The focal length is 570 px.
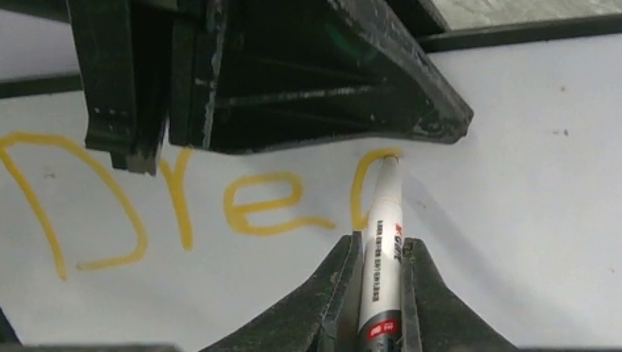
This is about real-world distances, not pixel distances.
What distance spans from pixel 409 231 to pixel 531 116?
0.191ft

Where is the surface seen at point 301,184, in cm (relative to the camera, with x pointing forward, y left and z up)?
(19.4, 0.2, -0.3)

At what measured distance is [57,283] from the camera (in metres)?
0.227

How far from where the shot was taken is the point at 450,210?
193 mm

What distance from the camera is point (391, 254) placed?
0.426 feet

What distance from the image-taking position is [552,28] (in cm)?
16.1

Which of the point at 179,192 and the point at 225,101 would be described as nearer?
the point at 225,101

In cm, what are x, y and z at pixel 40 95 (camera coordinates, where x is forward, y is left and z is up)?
(19.1, 8.2, 2.5)

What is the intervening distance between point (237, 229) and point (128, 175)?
0.040 meters

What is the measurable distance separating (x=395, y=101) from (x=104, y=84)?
7.5cm

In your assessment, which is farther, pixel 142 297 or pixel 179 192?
pixel 142 297

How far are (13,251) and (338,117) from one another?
13.3 centimetres

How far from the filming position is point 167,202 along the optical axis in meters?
0.204

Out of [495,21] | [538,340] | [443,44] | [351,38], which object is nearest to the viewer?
[351,38]

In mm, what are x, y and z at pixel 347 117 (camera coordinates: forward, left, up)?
(166, -11, 17)

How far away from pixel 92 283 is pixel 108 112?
11.2 cm

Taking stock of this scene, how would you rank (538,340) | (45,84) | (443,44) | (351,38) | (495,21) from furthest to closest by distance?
(495,21)
(538,340)
(45,84)
(443,44)
(351,38)

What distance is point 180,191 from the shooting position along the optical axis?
201 millimetres

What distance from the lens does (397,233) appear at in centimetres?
14.2

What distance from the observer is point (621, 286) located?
0.200 m

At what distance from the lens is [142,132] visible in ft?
0.459

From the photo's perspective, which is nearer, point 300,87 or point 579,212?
point 300,87

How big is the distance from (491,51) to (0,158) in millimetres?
161
